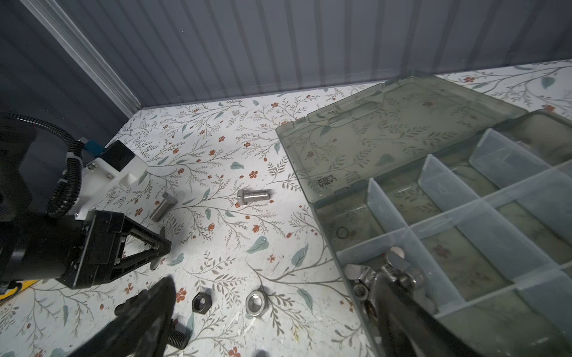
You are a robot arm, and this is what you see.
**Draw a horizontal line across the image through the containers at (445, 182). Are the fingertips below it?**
Yes.

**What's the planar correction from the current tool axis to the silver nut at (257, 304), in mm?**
Shift 20 mm to the left and 148 mm down.

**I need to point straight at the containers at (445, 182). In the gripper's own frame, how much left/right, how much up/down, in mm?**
To line the gripper up with the containers at (445, 182) in its own frame, it should move 191 mm to the right and 20 mm down.

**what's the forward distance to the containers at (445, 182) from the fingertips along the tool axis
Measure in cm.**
13 cm along the approach axis.

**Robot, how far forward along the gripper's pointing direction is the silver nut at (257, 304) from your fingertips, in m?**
The silver nut at (257, 304) is 0.08 m ahead.

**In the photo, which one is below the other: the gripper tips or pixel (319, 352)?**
In the photo, pixel (319, 352) is below the gripper tips.

